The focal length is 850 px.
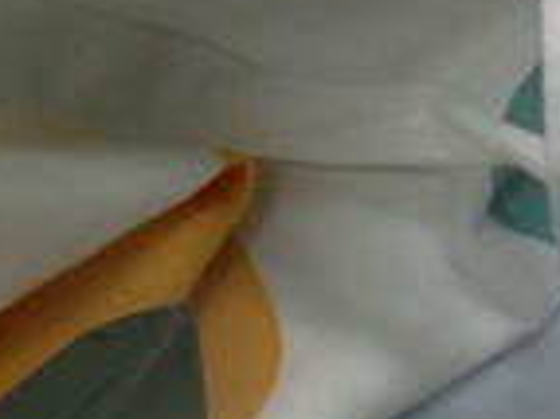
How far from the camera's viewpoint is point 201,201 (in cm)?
19.6

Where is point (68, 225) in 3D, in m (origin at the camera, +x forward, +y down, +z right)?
(0.168, 0.003, -0.036)

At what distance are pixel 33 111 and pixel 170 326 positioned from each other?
0.303 ft

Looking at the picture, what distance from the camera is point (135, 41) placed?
0.603ft

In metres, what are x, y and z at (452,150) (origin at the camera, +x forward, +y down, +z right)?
(0.191, -0.013, 0.039)

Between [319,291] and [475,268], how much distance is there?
0.037 metres

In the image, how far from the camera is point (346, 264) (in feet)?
0.672

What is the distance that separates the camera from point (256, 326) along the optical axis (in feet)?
0.648

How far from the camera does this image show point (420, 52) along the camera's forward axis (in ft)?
0.636

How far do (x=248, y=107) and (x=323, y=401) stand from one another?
0.222ft

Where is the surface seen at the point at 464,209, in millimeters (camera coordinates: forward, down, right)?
(200, 0, 43)

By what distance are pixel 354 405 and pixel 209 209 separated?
53 mm

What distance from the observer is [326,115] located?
0.202 metres

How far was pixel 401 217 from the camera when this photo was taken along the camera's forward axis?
208 mm

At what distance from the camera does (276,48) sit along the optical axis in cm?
19.4

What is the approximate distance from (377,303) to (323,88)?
0.167 ft

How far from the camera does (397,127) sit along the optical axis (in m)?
0.196

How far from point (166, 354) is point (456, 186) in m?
0.126
